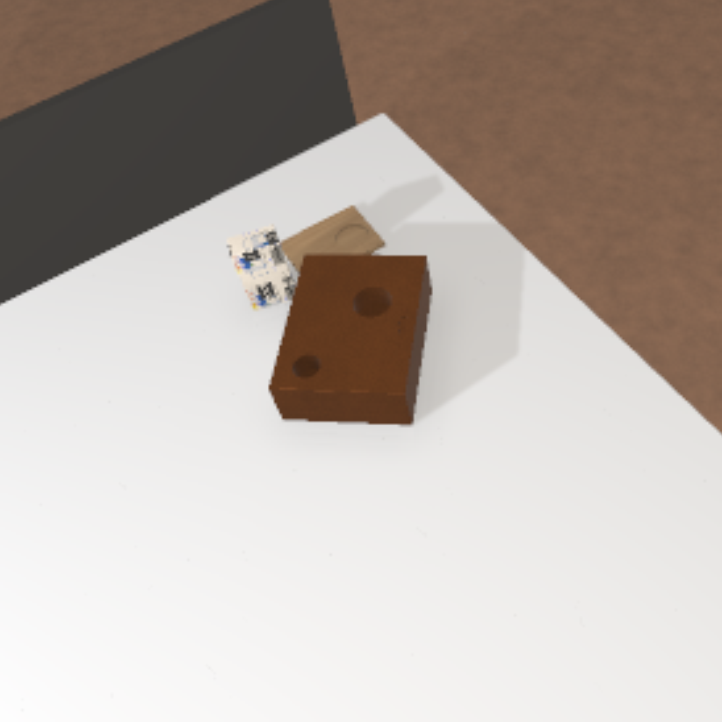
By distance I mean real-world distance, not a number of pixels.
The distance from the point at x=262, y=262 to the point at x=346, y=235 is 15.8 centimetres.
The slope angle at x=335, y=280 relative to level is 0°.
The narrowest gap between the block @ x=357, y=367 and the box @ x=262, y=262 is 1.9 centimetres.
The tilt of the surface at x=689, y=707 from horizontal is 0°.
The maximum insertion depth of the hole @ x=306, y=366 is 2.8 centimetres.
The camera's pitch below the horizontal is 53°.
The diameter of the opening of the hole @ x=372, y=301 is 4.6 centimetres.
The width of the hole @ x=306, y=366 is 3.2 centimetres.
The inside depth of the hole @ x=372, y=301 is 2.9 centimetres.
